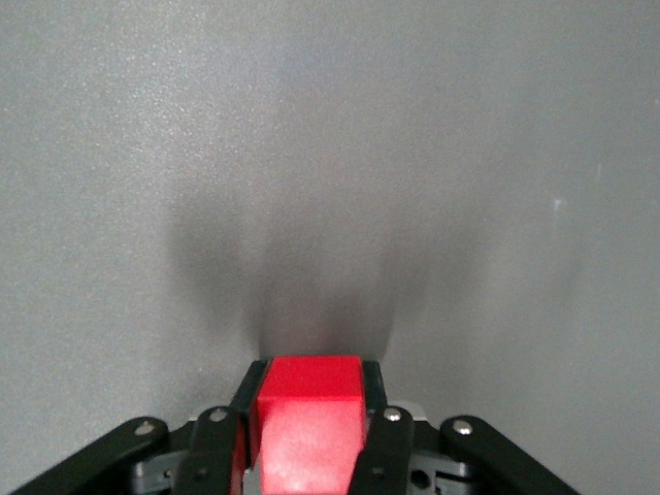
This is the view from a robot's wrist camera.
Which is the more faraway one, the spot at pixel (371, 236) or the spot at pixel (422, 428)?
Answer: The spot at pixel (371, 236).
Depth to the spot at pixel (23, 237), please. Roughly is fine.
Answer: 14 centimeters.
Tell me how far into the scene the spot at pixel (191, 405) sits, measured from the camera. Roughly is fine.
Answer: 15 centimeters.
Which one is less deep in the scene, the spot at pixel (25, 147) or the spot at pixel (546, 183)?
Answer: The spot at pixel (25, 147).
is the spot at pixel (413, 221) closer than 8 centimeters to the camera
Answer: No.
